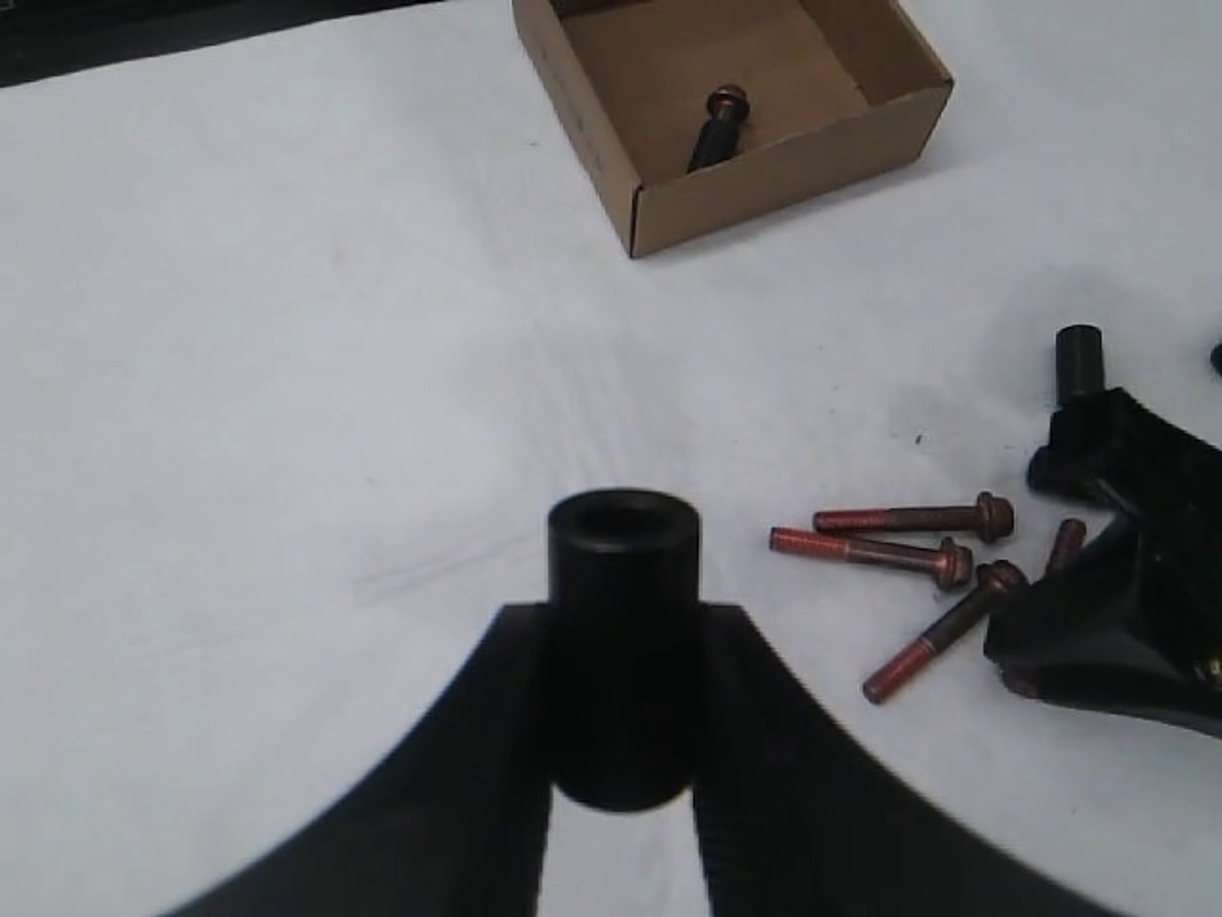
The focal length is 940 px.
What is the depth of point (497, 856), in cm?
7.3
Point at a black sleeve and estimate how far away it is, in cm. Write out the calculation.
Pixel: (625, 640)
Opposite edges: (611, 810), (635, 490)
Apparent size = √((635 − 611)² + (810 − 490)²) = 321 px
True size ≈ 3.7 cm
Distance = focal length × true size / apparent size = 940 × 3.7 / 321 = 10.8 cm
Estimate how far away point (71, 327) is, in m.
0.387
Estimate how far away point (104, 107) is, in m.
0.435
